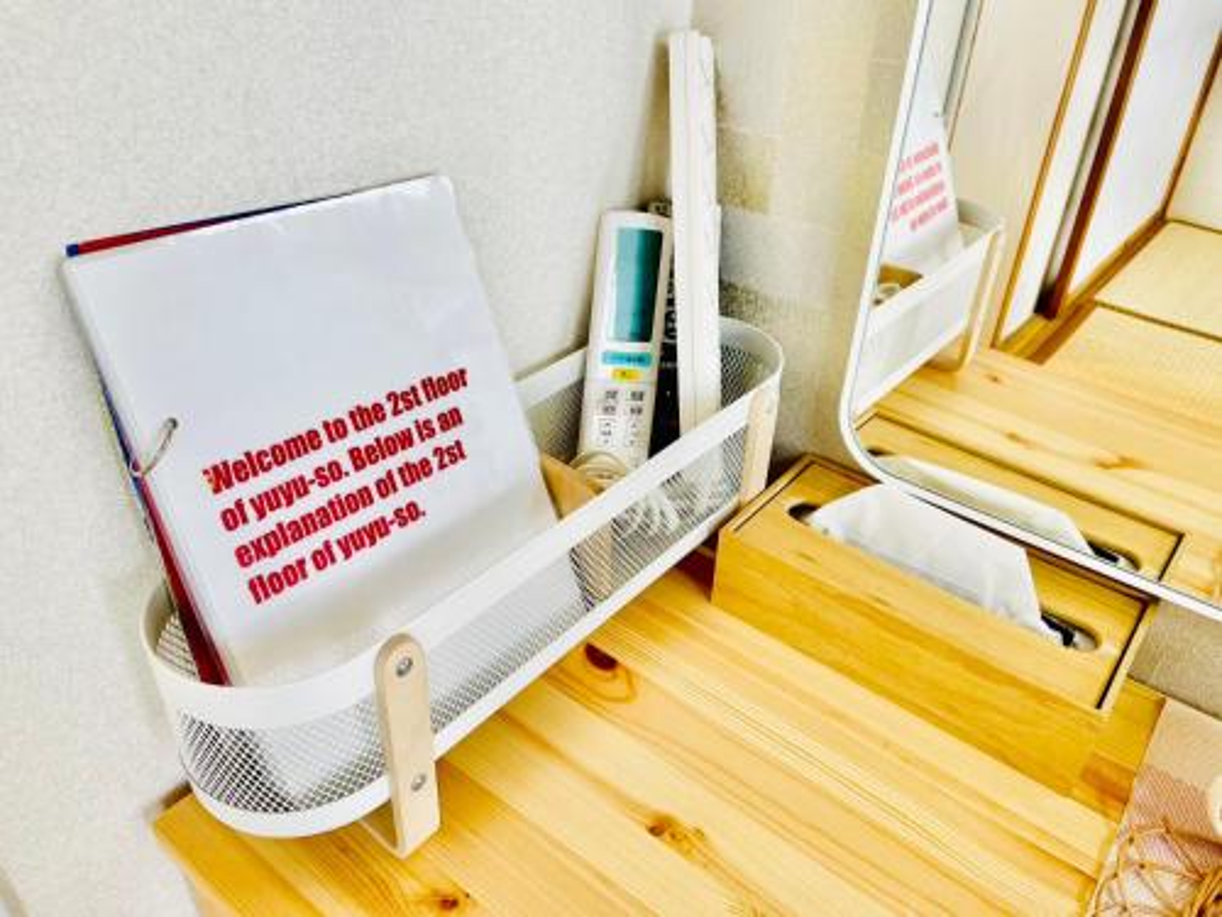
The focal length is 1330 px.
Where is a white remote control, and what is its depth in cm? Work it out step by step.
Position in the image: (626, 336)
Edge pixels: (617, 458), (636, 213)
Size in pixels = sqrt((636 - 617)^2 + (458 - 213)^2) = 246 px
True size ≈ 15.9 cm
Distance from the camera = focal length * true size / size in pixels = 1330 * 15.9 / 246 = 86.0 cm
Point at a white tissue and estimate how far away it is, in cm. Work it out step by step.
Position in the image: (937, 551)
Edge pixels: (832, 502), (1057, 634)
Size in pixels = sqrt((1057 - 832)^2 + (634 - 502)^2) = 261 px
True size ≈ 16.2 cm
Distance from the camera = focal length * true size / size in pixels = 1330 * 16.2 / 261 = 82.6 cm
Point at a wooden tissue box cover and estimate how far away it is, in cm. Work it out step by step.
Position in the image: (929, 629)
Edge pixels: (719, 541), (1110, 707)
Size in pixels = sqrt((1110 - 719)^2 + (707 - 541)^2) = 425 px
True size ≈ 25.1 cm
Distance from the camera = focal length * true size / size in pixels = 1330 * 25.1 / 425 = 78.5 cm
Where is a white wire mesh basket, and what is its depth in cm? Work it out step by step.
Position in the image: (477, 622)
Edge pixels: (199, 798), (775, 407)
Size in pixels = sqrt((775 - 199)^2 + (798 - 407)^2) = 696 px
True size ≈ 37.0 cm
Distance from the camera = focal length * true size / size in pixels = 1330 * 37.0 / 696 = 70.7 cm
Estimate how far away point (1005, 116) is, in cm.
76.9
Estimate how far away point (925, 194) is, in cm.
81.3
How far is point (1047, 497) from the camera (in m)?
0.829
